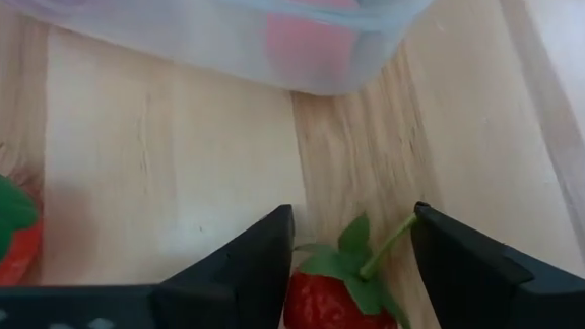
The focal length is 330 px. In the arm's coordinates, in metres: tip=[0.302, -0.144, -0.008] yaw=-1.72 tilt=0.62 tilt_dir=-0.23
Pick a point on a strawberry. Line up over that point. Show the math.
Strawberry: pixel (341, 308)
Where the gripper would land: (349, 220)
Gap right in the picture ≈ -0.004 m
Gap up in the picture ≈ -0.025 m
Picture right, in the arm's axes = (cos(yaw), sin(yaw)) = (cos(-1.72), sin(-1.72)) = (-0.149, -0.989)
Picture up, in the arm's axes = (-sin(yaw), cos(yaw)) = (0.989, -0.149)
Move = gap right * picture right + gap up * picture up = -0.004 * (-0.149, -0.989) + (-0.025) * (0.989, -0.149) = (-0.024, 0.008) m
New position = tip + move = (0.302, -0.144) + (-0.024, 0.008) = (0.278, -0.136) m
Distance to move = sqrt((-0.024)^2 + 0.008^2) = 0.025 m
Lined up before moving (within 0.02 m)? 0.025 >= 0.02, so no
